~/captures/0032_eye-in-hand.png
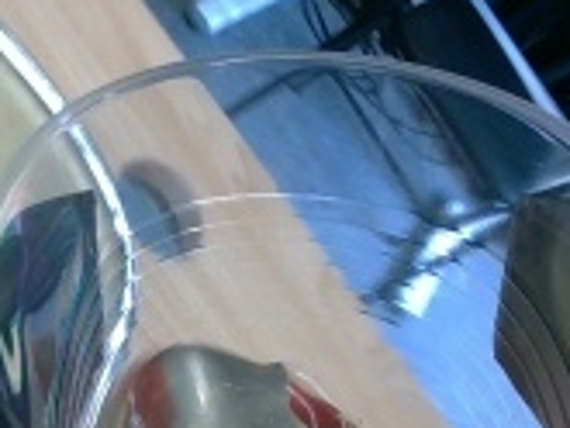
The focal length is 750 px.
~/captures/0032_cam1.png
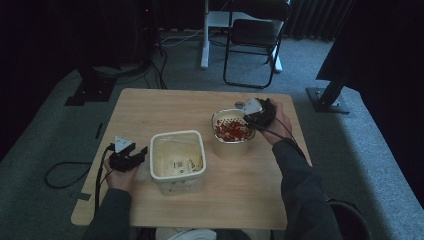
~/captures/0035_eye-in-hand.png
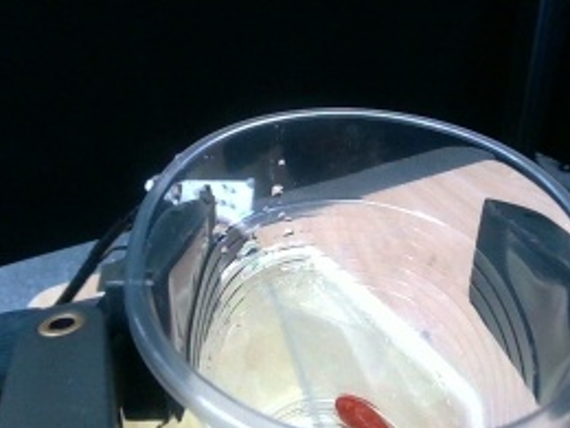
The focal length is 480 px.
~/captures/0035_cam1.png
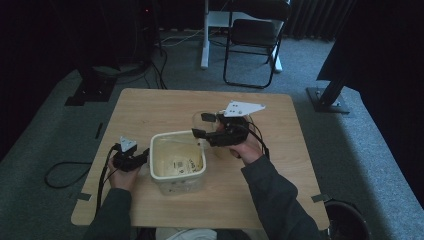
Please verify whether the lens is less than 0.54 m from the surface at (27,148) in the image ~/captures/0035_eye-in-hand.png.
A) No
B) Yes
A
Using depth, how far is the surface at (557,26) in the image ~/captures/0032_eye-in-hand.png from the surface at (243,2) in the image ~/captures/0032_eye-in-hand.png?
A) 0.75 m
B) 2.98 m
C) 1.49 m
A
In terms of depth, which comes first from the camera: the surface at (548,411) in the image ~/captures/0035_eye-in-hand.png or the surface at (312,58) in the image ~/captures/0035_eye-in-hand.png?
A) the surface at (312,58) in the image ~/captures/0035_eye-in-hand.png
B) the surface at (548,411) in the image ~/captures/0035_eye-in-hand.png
B
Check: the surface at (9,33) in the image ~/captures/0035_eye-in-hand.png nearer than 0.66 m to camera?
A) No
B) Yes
A
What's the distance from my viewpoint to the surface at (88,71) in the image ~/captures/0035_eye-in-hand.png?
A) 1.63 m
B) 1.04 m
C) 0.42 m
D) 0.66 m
B
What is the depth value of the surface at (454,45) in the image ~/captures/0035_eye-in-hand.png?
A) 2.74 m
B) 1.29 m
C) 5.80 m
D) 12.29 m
B
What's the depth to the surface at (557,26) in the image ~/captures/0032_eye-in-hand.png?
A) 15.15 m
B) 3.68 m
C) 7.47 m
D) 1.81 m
D
